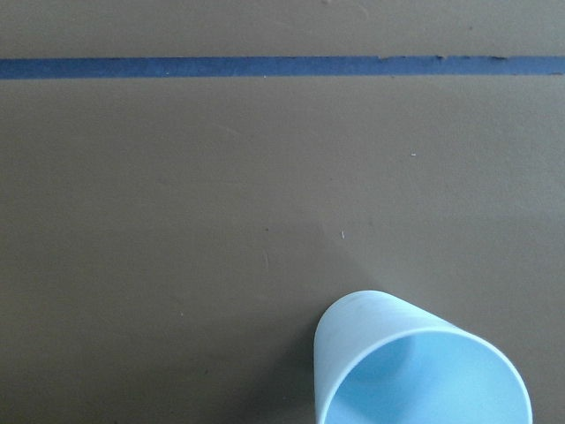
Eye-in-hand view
**Estimate the camera's range to the surface at [402, 56]. No need to be exact. Tell me briefly.**
Its depth is about 0.21 m.

**Can you estimate how far the surface at [125, 177] is from the surface at [551, 175]? No need to be exact. Tell me briefly.**
Looks like 0.23 m.

**Tell me the distance from the camera to the surface at [416, 219]. No need to be exact. Tell me briefly.**
Roughly 0.22 m from the viewpoint.

**How far from the camera would you say the surface at [125, 177] is? No need to be exact. Tell me briefly.**
It's roughly 0.21 m from the lens.

**How far from the camera would you say the surface at [418, 131] is? No need to be exact. Tell me briefly.**
I'd estimate 0.22 m.

**What's the spatial distance between the surface at [402, 56] and the surface at [416, 219]? No need to be exact. Tell me briefly.**
Roughly 0.09 m in a straight line.

